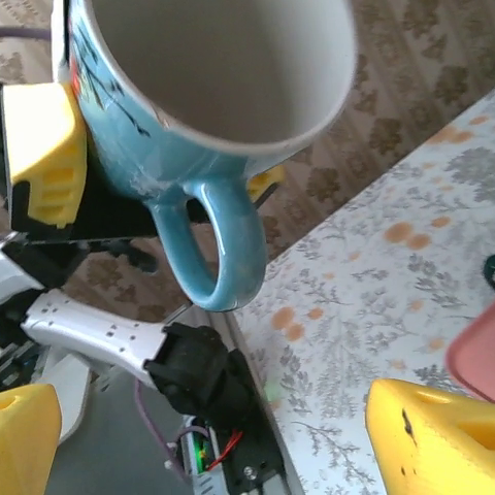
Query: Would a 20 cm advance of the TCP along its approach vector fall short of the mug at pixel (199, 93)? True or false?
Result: False
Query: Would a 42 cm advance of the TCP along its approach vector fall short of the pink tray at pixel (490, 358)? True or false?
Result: False
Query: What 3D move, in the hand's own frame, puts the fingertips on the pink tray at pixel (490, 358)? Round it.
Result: 10 in to the right, then 7 in down, then 8 in forward
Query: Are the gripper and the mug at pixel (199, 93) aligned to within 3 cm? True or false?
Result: False
